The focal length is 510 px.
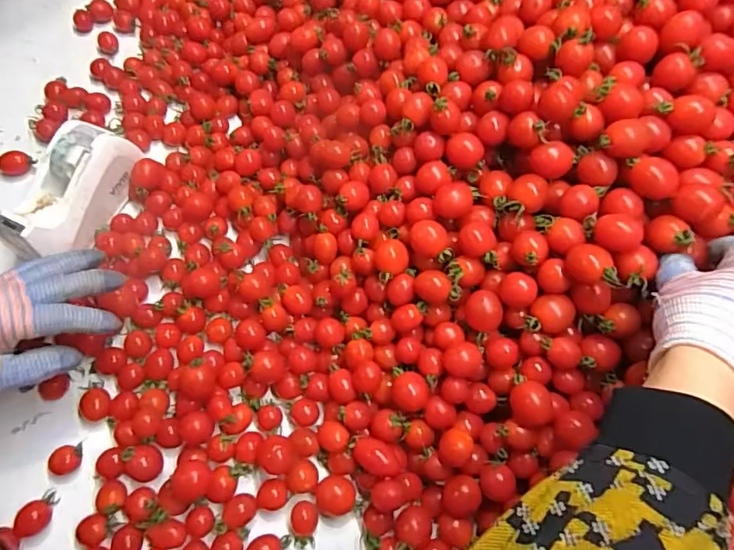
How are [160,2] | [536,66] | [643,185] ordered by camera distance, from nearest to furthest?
[643,185] < [536,66] < [160,2]

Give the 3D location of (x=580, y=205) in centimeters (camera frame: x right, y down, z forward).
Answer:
(15.7, -5.2, 38.0)

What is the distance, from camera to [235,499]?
15.91 inches

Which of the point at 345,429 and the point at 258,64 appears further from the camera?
the point at 258,64

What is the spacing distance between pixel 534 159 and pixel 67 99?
490 mm

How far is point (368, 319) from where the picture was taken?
44.2cm

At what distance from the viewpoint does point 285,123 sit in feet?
1.662

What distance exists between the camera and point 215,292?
453 mm

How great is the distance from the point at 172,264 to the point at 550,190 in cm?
33.4

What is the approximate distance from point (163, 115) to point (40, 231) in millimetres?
186

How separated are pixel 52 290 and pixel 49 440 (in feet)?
0.461

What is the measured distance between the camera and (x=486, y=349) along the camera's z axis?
1.311 ft

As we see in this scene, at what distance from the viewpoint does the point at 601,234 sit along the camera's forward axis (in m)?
0.367

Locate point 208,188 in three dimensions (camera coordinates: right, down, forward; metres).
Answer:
(-0.157, -0.086, 0.502)

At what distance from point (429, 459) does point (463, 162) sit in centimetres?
23.4

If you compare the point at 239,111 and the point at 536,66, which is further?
the point at 239,111

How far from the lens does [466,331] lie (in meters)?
0.416

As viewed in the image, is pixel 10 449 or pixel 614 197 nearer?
pixel 614 197

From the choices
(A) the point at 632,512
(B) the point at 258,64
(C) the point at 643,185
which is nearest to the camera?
(A) the point at 632,512

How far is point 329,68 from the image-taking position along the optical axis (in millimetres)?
497

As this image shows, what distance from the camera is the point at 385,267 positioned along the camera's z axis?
0.421 metres

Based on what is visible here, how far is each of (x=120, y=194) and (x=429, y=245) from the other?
0.311m

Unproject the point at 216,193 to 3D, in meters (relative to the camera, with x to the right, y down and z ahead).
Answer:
(-0.148, -0.080, 0.496)
